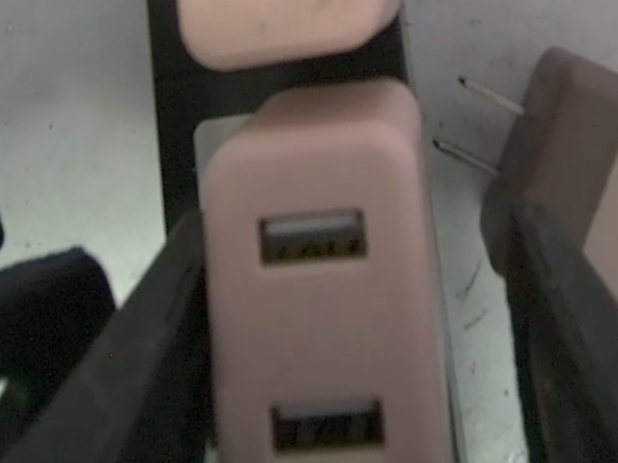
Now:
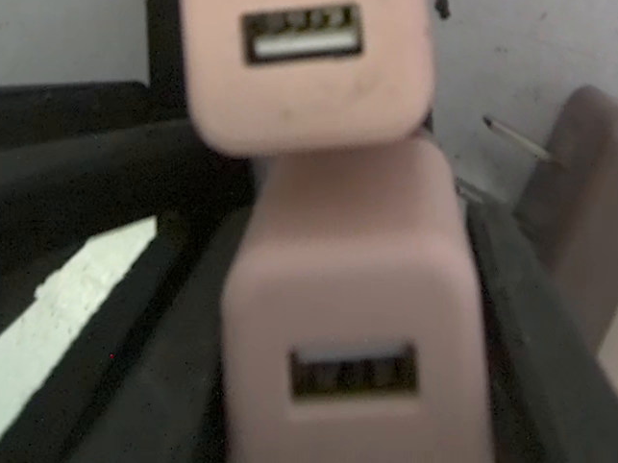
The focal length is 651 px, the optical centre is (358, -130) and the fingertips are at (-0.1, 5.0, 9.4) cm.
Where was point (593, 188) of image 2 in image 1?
[556, 130]
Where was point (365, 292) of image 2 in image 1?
[320, 169]
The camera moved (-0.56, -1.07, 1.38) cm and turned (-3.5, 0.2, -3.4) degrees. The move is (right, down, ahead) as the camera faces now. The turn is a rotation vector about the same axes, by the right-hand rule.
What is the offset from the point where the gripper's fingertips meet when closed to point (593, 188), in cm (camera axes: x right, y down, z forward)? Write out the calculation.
Match in image 1: (556, 130)
Lens distortion: small
Without the rotation = (556, 130) rotated by (3.5, -0.2, 3.4) degrees = (535, 96)
Shift in y = 96 − 188 = -92 px
Pixels from centre = 96 − (-130) = 226 px
Depth = (focal length × move down − pixels from centre × move ahead) ÷ shift = (651 × (-1.07) − 226 × 1.38) ÷ (-92) = (-696.57 − 311.88) ÷ (-92) = -1008.45 ÷ (-92) = 11.0 cm
Right of the camera ≈ 4.0 cm
Down from the camera ≈ 5.0 cm
From the fingertips = (right, down, depth) − fingertips = (4.0, 5.0, 11.0) − (-0.1, 5.0, 9.4) = (4.1, 0.0, 1.6) cm
Is that point where the fingertips would close? maybe
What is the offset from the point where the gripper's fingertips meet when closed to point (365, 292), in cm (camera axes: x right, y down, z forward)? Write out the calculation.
Match in image 1: (320, 169)
Lens distortion: small
Without the rotation = (320, 169) rotated by (3.5, -0.2, 3.4) degrees = (303, 119)
Shift in y = 119 − 292 = -173 px
Pixels from centre = 119 − (-130) = 249 px
Depth = (focal length × move down − pixels from centre × move ahead) ÷ shift = (651 × (-1.07) − 249 × 1.38) ÷ (-173) = (-696.57 − 343.62) ÷ (-173) = -1040.19 ÷ (-173) = 6.0 cm
Right of the camera ≈ 0.1 cm
Down from the camera ≈ 3.7 cm
From the fingertips = (right, down, depth) − fingertips = (0.1, 3.7, 6.0) − (-0.1, 5.0, 9.4) = (0.2, -1.3, -3.4) cm
Is that point where the fingertips would close? no
